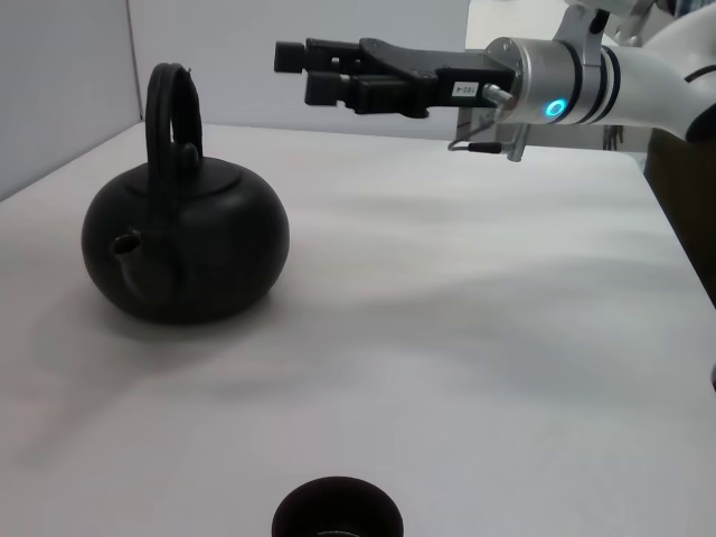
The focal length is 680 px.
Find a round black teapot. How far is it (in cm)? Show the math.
Pixel: (185, 234)
Edges: (122, 174), (287, 251)
Size in the image = √((287 − 122)² + (251 − 174)²) = 182 px
True size ≈ 11.7 cm
Depth = focal length × true size / size in the image = 680 × 11.7 / 182 = 43.7 cm
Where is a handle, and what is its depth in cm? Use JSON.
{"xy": [172, 97], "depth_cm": 40.5}
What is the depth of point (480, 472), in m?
0.34
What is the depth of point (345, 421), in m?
0.37
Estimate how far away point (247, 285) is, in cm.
43.6
